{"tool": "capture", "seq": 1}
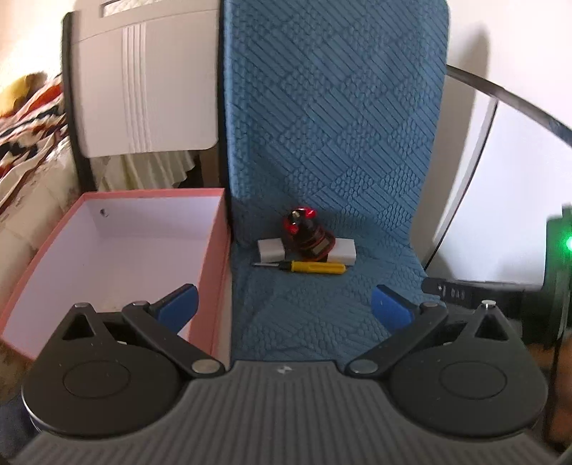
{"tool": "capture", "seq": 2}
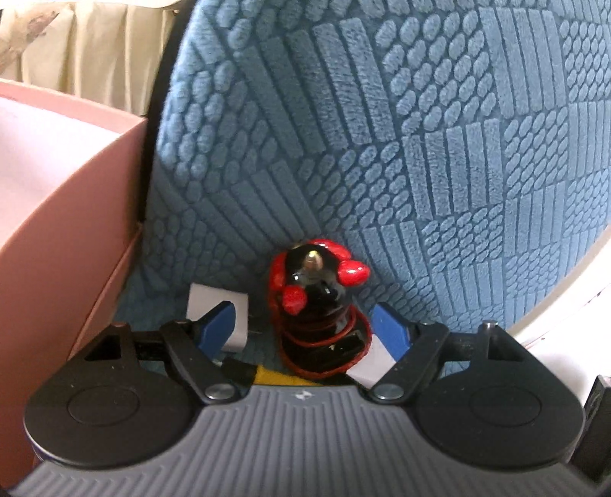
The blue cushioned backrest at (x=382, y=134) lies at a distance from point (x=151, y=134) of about 12.4 cm.
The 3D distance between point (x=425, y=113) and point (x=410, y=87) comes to 1.6 cm.
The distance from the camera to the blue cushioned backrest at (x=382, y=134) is 12.8 cm.
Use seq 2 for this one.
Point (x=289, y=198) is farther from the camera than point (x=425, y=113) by 2.9 cm.
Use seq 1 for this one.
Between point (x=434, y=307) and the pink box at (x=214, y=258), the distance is 31.6 cm.
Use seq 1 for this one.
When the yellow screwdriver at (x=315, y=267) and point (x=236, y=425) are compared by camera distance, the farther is the yellow screwdriver at (x=315, y=267).
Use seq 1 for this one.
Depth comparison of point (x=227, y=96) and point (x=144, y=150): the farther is point (x=144, y=150).
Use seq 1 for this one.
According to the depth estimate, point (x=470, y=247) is 47.6 cm from the camera.
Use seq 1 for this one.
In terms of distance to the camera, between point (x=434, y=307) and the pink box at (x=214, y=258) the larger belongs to the pink box at (x=214, y=258).
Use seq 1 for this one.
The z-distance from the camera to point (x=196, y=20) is 30.3 cm.
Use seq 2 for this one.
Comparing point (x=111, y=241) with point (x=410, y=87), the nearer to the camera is point (x=410, y=87).
